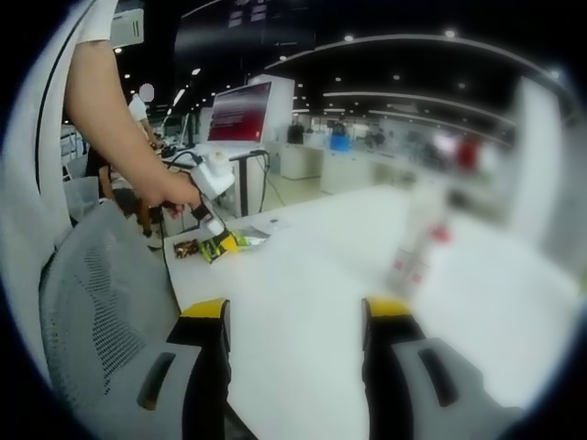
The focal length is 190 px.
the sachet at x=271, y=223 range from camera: 53.5 cm
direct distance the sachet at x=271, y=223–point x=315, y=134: 320.3 cm
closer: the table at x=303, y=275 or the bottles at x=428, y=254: The bottles
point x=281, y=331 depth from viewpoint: 23.7 cm
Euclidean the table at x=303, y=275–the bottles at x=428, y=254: 22.6 cm
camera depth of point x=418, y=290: 27.0 cm
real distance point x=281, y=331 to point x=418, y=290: 23.7 cm
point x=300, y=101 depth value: 503.6 cm
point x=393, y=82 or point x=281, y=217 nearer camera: Point x=281, y=217
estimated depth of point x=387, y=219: 63.6 cm
